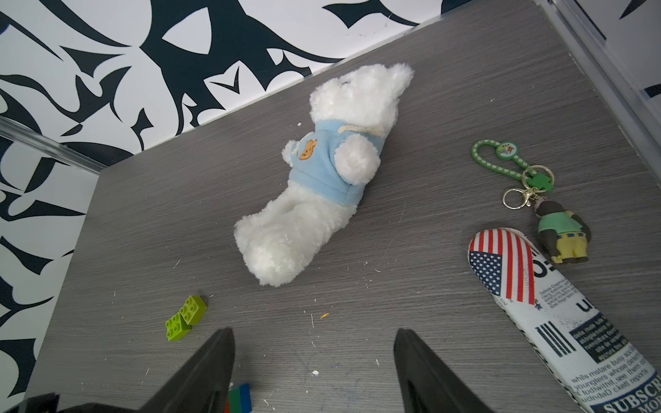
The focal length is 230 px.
Question: Does nudging the white teddy bear @ (x=322, y=178) on its left side, as the camera sees it, move it farther or closer, relative to the newspaper-print pouch @ (x=557, y=322)?
Answer: closer

Question: To set a block down between the keychain @ (x=530, y=193) and the white teddy bear @ (x=322, y=178) in the image, which side of the keychain @ (x=530, y=193) should it go on, right or left?
Answer: left

Question: Treated as a south-up map, would the newspaper-print pouch @ (x=557, y=322) lie to the south of the white teddy bear @ (x=322, y=178)?
Answer: no

Question: To lose sight of the newspaper-print pouch @ (x=557, y=322) as quickly as possible by panning, which way should the camera go, right or left?
Answer: left

Question: If the image is read out row by row starting from the top, is the white teddy bear @ (x=322, y=178) reached before the newspaper-print pouch @ (x=557, y=322)?
Answer: yes

